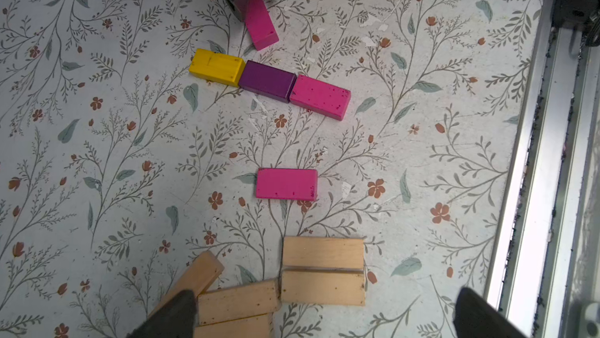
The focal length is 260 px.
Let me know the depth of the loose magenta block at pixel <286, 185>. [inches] The loose magenta block at pixel <286, 185> sits about 10.2 inches away.
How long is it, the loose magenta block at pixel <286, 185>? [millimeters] I make the loose magenta block at pixel <286, 185> about 62 millimeters.
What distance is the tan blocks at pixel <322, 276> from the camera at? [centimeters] About 23.9 centimeters from the camera.
